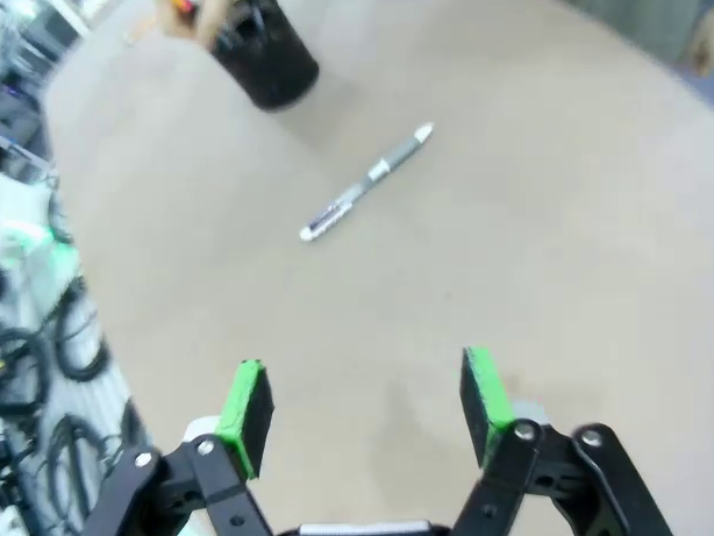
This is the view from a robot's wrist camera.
> How far into the scene is point (408,454), counting from the camera?
0.278 m
> depth of point (273,220)
0.368 m
> Depth estimate for point (320,159), please.
0.370 m
> What's the camera's distance to point (669,433)?
0.221 m
